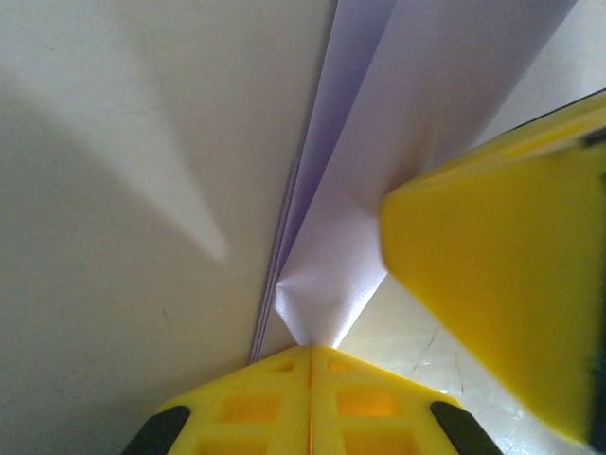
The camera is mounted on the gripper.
Input: Work out how far point (158, 326) is from point (313, 264). Report lengths in millimeters. Just the number.
Output: 37
Input: Which object has the greater depth, point (274, 335) or point (589, 219)?
Output: point (274, 335)
Input: Estimate, in the real 3D scene, the distance from point (271, 401) to point (274, 335). Report lengths in millimeters. Just the number.
Output: 19
Input: Distance from point (427, 154) to point (457, 149), in millimeters? Just the number.
Output: 16
